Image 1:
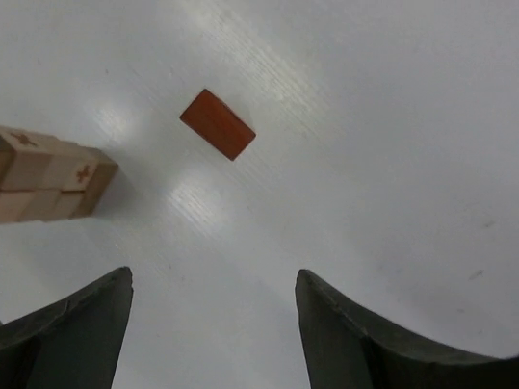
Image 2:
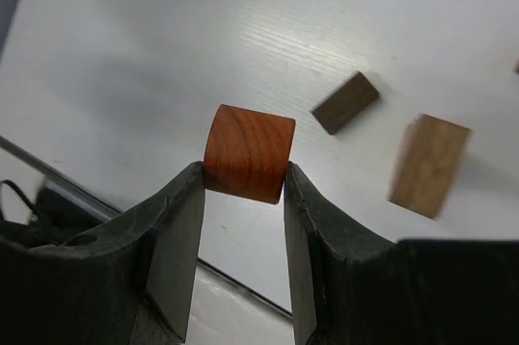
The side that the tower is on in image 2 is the right.
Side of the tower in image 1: left.
